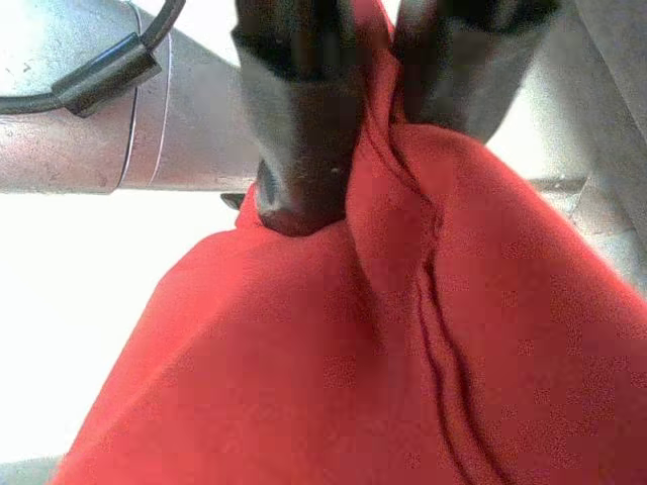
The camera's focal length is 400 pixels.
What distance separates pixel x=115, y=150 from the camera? 16.1 cm
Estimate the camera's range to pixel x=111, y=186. 17.0 cm
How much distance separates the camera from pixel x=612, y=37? 38.6 cm
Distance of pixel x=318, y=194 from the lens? 6.9 cm
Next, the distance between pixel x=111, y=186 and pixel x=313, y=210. 13.5 cm
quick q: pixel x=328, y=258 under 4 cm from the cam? no
